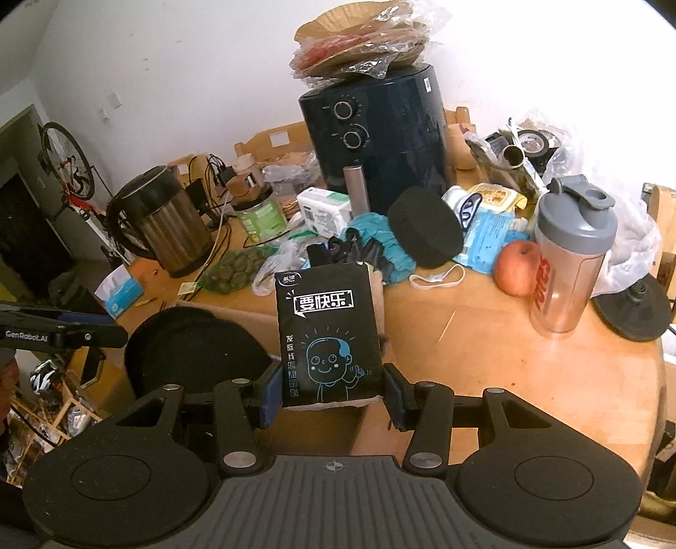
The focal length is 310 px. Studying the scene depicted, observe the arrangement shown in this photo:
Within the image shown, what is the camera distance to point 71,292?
429 millimetres

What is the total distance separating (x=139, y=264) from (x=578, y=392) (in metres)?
1.134

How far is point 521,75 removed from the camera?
1.749 ft

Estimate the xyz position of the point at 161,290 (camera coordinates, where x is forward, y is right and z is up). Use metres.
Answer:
(0.722, -0.436, 0.008)

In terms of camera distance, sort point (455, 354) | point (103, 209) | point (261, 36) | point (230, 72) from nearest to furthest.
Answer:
point (455, 354) < point (261, 36) < point (230, 72) < point (103, 209)

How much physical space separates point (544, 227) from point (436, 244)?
0.186m

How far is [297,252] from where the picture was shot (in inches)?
23.69

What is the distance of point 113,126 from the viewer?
4.268 ft

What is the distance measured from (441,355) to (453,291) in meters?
0.113

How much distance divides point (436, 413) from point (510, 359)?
32.9 centimetres

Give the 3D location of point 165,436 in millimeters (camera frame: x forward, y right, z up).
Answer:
(61, -39, -33)

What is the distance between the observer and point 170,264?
71.7cm

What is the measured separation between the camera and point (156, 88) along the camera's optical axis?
101.6 centimetres

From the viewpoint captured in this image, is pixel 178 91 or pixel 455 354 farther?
pixel 178 91

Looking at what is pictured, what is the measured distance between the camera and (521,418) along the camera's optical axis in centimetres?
7.5

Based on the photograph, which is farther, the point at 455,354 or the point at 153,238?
the point at 153,238

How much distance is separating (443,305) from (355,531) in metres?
0.424

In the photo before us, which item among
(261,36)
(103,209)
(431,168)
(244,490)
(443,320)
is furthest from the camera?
(103,209)

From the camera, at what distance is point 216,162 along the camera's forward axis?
943 mm

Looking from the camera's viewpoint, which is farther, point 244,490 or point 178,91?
point 178,91

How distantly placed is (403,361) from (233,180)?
48.5cm

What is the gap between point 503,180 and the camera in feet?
1.653

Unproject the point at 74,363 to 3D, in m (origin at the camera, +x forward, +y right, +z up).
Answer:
(0.637, -0.708, -0.191)
